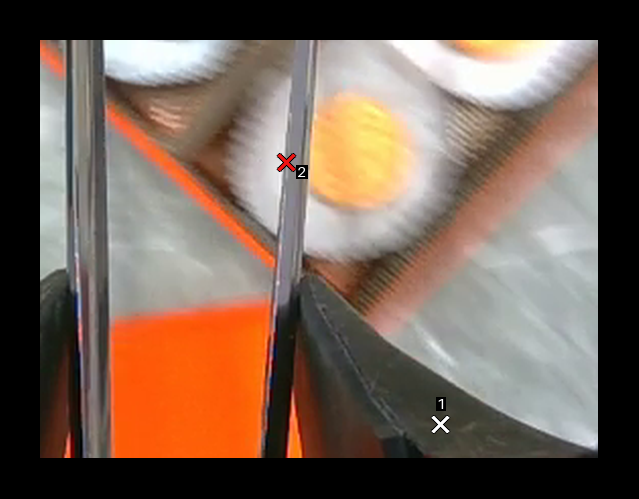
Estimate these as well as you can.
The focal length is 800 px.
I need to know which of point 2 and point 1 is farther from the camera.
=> point 2
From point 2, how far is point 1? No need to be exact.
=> approximately 27 centimeters
